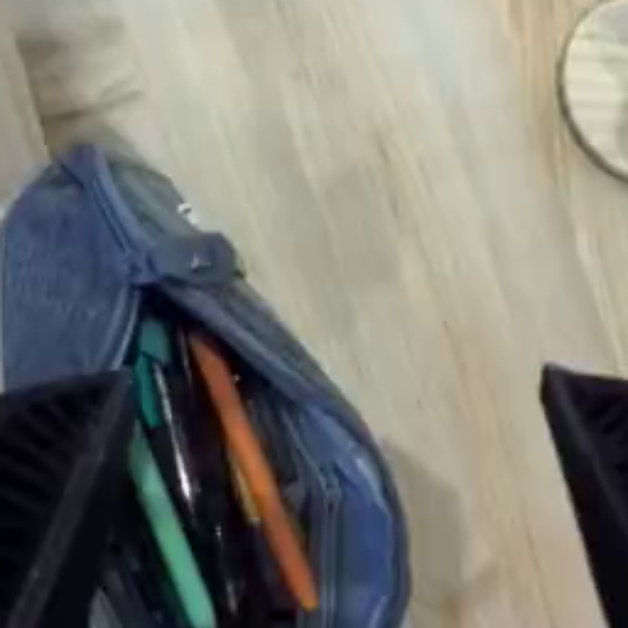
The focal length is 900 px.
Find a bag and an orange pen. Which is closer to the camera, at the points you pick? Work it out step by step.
Bag: pixel (104, 244), depth ≈ 30.8 cm
Orange pen: pixel (251, 462), depth ≈ 33.9 cm
Comparison: 30.8 < 33.9
Closer to the camera: bag
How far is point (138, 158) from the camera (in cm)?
39.0
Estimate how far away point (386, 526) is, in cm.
29.8
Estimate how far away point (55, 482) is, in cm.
14.5
